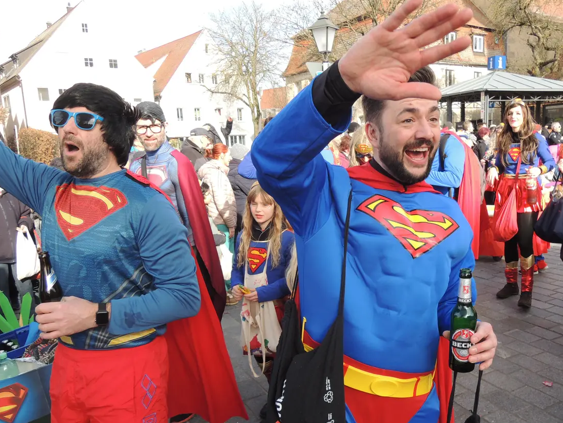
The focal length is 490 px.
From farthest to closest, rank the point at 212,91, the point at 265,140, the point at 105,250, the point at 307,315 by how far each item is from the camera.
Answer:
the point at 212,91 → the point at 105,250 → the point at 307,315 → the point at 265,140

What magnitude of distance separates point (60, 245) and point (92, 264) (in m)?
0.17

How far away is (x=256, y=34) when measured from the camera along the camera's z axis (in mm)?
36326

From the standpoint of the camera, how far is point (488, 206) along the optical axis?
7.48 metres

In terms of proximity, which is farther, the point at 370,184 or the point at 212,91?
the point at 212,91

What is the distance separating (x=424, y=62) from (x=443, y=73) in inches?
1337

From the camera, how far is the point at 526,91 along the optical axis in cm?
1787

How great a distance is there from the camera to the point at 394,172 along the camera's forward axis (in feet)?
6.20

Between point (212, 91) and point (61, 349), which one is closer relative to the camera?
point (61, 349)

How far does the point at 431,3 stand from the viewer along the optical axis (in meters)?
19.6

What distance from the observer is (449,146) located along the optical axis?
4332 mm

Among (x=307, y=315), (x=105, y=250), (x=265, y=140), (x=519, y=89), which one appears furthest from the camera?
(x=519, y=89)

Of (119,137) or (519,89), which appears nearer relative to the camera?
(119,137)

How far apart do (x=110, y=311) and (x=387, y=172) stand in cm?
127

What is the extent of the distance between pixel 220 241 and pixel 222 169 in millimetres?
990

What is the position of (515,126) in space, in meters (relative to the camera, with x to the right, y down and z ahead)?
(2.70, -0.99, 5.45)

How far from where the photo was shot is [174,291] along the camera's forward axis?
7.29ft

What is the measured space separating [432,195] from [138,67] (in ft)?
133

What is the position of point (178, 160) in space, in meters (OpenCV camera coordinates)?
(-0.80, -0.40, 3.95)

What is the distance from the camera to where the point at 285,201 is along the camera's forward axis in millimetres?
1711

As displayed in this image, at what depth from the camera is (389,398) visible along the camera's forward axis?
5.82 ft

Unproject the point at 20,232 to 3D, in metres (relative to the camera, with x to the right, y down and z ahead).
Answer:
(-2.62, 0.21, 5.21)

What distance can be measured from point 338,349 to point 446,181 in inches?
108
